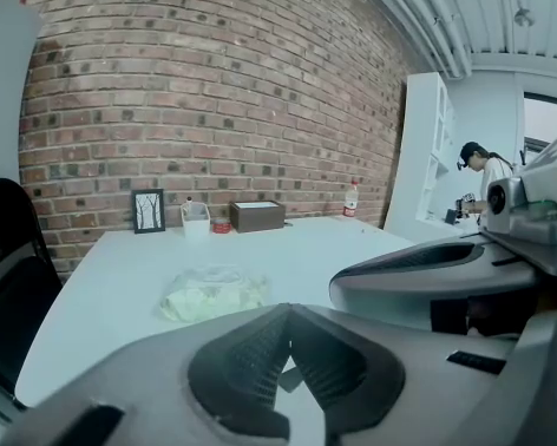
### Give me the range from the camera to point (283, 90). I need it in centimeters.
66.0 centimeters

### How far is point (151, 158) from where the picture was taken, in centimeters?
52.4 centimeters

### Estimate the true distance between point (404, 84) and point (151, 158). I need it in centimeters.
186.1 centimeters

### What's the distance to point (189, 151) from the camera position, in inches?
22.9 inches

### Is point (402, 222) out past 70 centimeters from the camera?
yes

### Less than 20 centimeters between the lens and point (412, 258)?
yes

